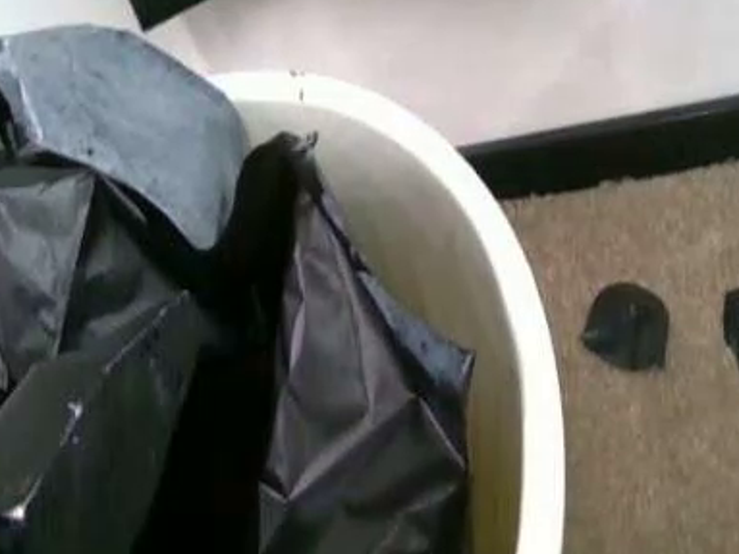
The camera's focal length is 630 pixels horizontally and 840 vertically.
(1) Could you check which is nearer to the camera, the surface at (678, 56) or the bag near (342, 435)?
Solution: the bag near (342, 435)
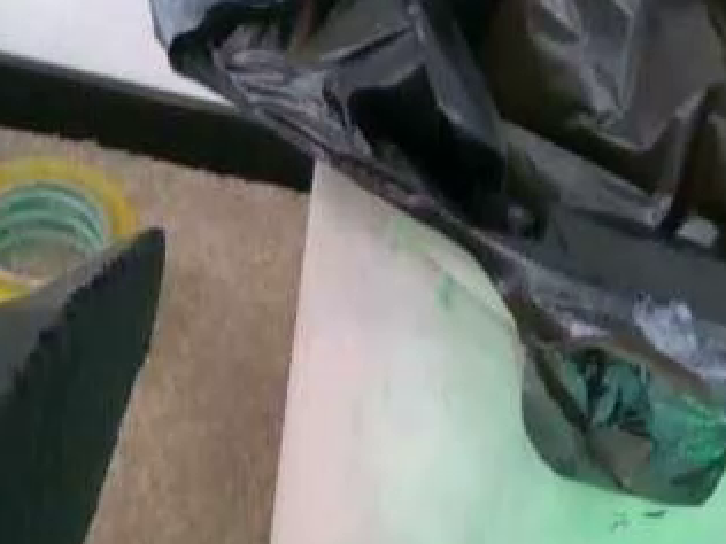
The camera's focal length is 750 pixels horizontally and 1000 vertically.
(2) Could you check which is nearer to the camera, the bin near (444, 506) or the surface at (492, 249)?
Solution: the surface at (492, 249)
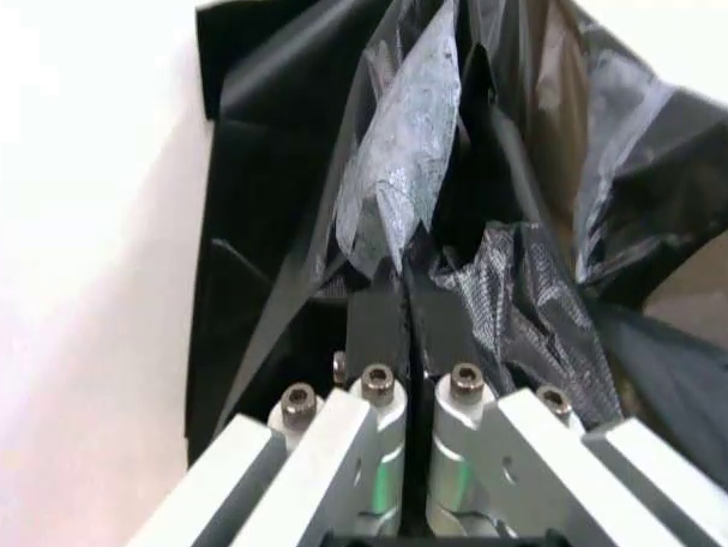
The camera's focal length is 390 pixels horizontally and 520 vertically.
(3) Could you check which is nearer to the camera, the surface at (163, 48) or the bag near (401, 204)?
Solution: the bag near (401, 204)
